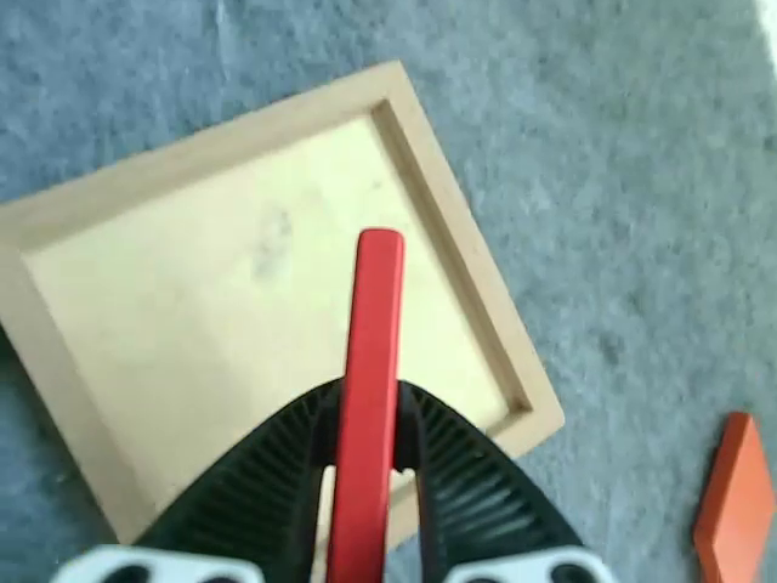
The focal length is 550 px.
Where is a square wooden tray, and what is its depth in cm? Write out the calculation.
Location: (176, 279)
Endpoints: (49, 409), (485, 245)
Apparent span = sqrt((485 - 49)^2 + (409 - 245)^2) = 466 px
Physical span: about 12.2 cm
Depth = focal length * physical span / apparent span = 550 * 12.2 / 466 = 14.4 cm
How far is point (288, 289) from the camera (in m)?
0.153
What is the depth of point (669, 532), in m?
0.194
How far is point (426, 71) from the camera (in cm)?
17.6
